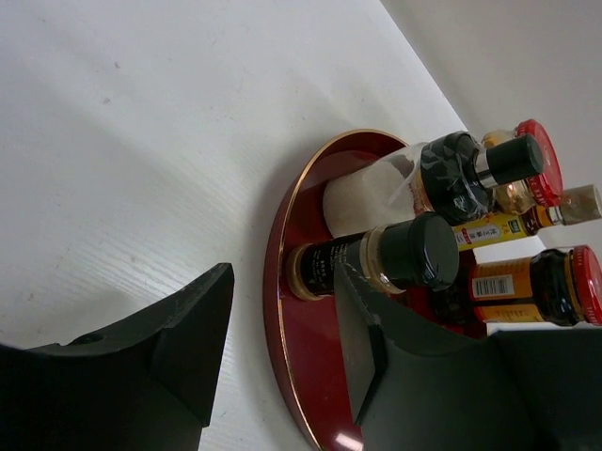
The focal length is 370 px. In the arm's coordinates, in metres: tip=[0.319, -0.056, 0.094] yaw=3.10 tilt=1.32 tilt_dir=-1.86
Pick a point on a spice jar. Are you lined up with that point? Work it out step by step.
Spice jar: at (408, 254)
Going straight down, the gripper lands at: (186, 294)
Gap right in the image ≈ 0.061 m
Gap up in the image ≈ 0.015 m
Image right, in the arm's axes = (cos(yaw), sin(yaw)) = (cos(3.10), sin(3.10)) = (-0.999, 0.042)
Image up, in the arm's axes = (-sin(yaw), cos(yaw)) = (-0.042, -0.999)
Move = gap right × image right + gap up × image up = 0.061 × (-0.999, 0.042) + 0.015 × (-0.042, -0.999) = (-0.062, -0.012) m
Goal = tip + move = (0.319, -0.056) + (-0.062, -0.012) = (0.257, -0.068) m
Length of the move = √((-0.062)² + (-0.012)²) = 0.063 m
Lined up (within 0.02 m)? 0.063 ≥ 0.02, so no
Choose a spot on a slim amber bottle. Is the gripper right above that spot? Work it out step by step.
Slim amber bottle: at (579, 206)
Going straight down, the gripper lands at: (186, 294)
Gap right in the image ≈ 0.237 m
Gap up in the image ≈ 0.075 m
Image right, in the arm's axes = (cos(yaw), sin(yaw)) = (cos(3.10), sin(3.10)) = (-0.999, 0.042)
Image up, in the arm's axes = (-sin(yaw), cos(yaw)) = (-0.042, -0.999)
Move = gap right × image right + gap up × image up = 0.237 × (-0.999, 0.042) + 0.075 × (-0.042, -0.999) = (-0.240, -0.065) m
Goal = tip + move = (0.319, -0.056) + (-0.240, -0.065) = (0.079, -0.121) m
Length of the move = √((-0.240)² + (-0.065)²) = 0.249 m
Lined up (within 0.02 m)? 0.249 ≥ 0.02, so no
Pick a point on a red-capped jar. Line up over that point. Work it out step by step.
Red-capped jar: at (542, 190)
Going straight down, the gripper lands at: (186, 294)
Gap right in the image ≈ 0.177 m
Gap up in the image ≈ 0.072 m
Image right, in the arm's axes = (cos(yaw), sin(yaw)) = (cos(3.10), sin(3.10)) = (-0.999, 0.042)
Image up, in the arm's axes = (-sin(yaw), cos(yaw)) = (-0.042, -0.999)
Move = gap right × image right + gap up × image up = 0.177 × (-0.999, 0.042) + 0.072 × (-0.042, -0.999) = (-0.180, -0.064) m
Goal = tip + move = (0.319, -0.056) + (-0.180, -0.064) = (0.139, -0.120) m
Length of the move = √((-0.180)² + (-0.064)²) = 0.191 m
Lined up before moving (within 0.02 m)? 0.191 ≥ 0.02, so no
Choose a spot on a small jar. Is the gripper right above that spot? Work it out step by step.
Small jar: at (552, 287)
Going straight down, the gripper lands at: (186, 294)
Gap right in the image ≈ 0.253 m
Gap up in the image ≈ 0.020 m
Image right, in the arm's axes = (cos(yaw), sin(yaw)) = (cos(3.10), sin(3.10)) = (-0.999, 0.042)
Image up, in the arm's axes = (-sin(yaw), cos(yaw)) = (-0.042, -0.999)
Move = gap right × image right + gap up × image up = 0.253 × (-0.999, 0.042) + 0.020 × (-0.042, -0.999) = (-0.254, -0.009) m
Goal = tip + move = (0.319, -0.056) + (-0.254, -0.009) = (0.065, -0.065) m
Length of the move = √((-0.254)² + (-0.009)²) = 0.254 m
Lined up (within 0.02 m)? 0.254 ≥ 0.02, so no
